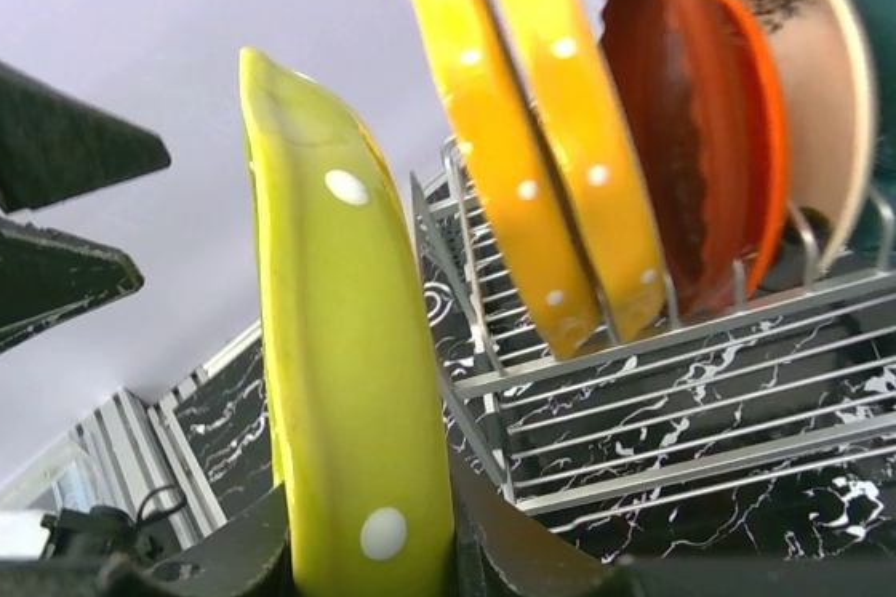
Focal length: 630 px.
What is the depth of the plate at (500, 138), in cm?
23.5
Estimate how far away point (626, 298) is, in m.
0.25
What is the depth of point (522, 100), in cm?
22.7
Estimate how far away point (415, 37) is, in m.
0.73
